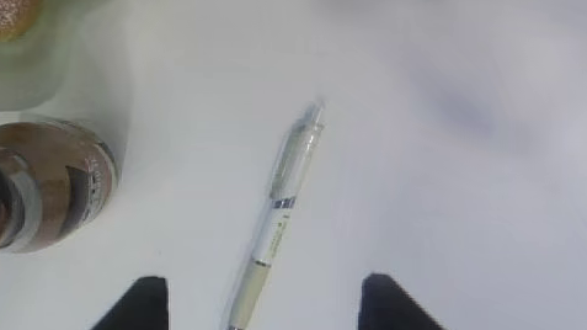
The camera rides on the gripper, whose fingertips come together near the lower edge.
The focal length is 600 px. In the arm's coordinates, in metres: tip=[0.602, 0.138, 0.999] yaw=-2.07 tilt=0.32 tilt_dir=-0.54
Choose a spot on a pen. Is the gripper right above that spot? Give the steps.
Pen: pixel (275, 228)
Going straight down, the gripper lands at: (252, 195)
Offset right in the picture ~ 0.013 m
Offset up in the picture ~ -0.017 m
Picture right, in the arm's axes = (cos(yaw), sin(yaw)) = (cos(-2.07), sin(-2.07)) = (-0.479, -0.878)
Picture up, in the arm's axes = (-sin(yaw), cos(yaw)) = (0.878, -0.479)
Move = offset right * picture right + offset up * picture up = 0.013 * (-0.479, -0.878) + (-0.017) * (0.878, -0.479) = (-0.021, -0.003) m
New position = tip + move = (0.602, 0.138) + (-0.021, -0.003) = (0.581, 0.135) m
Distance to move = sqrt((-0.021)**2 + (-0.003)**2) = 0.021 m
Lined up (within 0.02 m)? 0.021 >= 0.02, so no
